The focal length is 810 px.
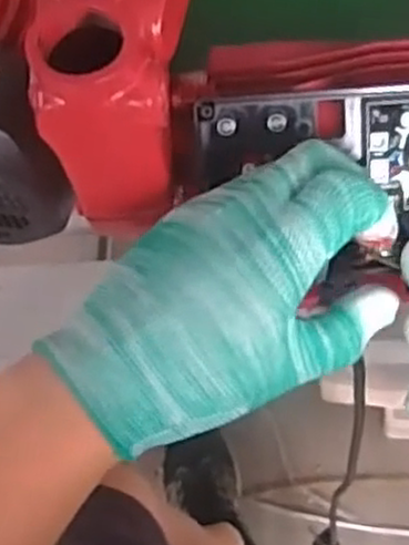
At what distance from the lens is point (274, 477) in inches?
45.10

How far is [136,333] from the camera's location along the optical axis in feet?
1.014

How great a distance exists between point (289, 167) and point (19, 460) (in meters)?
0.151

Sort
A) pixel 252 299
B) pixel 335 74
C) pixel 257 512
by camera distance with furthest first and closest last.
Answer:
pixel 257 512, pixel 335 74, pixel 252 299

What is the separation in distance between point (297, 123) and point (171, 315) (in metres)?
0.126

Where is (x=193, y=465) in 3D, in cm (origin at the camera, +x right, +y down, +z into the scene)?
(-1.4, 27.1, 112.5)

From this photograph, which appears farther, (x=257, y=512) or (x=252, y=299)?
(x=257, y=512)

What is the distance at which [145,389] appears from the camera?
31.0 centimetres

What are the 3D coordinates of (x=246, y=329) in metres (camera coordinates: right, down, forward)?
(0.016, 0.021, 0.301)

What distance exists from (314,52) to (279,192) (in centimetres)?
12.8

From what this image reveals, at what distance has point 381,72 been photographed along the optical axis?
398 millimetres

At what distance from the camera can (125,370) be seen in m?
0.308

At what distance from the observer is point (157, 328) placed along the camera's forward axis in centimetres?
30.6

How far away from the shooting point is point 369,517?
111.3 cm

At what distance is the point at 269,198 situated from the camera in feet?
1.031

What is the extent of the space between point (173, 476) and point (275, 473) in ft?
0.478

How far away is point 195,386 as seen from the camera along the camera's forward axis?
309 mm

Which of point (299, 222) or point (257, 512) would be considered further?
point (257, 512)

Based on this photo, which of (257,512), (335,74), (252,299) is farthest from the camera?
(257,512)

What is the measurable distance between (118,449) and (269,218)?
0.106 meters

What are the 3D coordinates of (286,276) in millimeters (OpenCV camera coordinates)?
(31, 2, 301)

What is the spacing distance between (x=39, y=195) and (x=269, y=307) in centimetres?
18.8
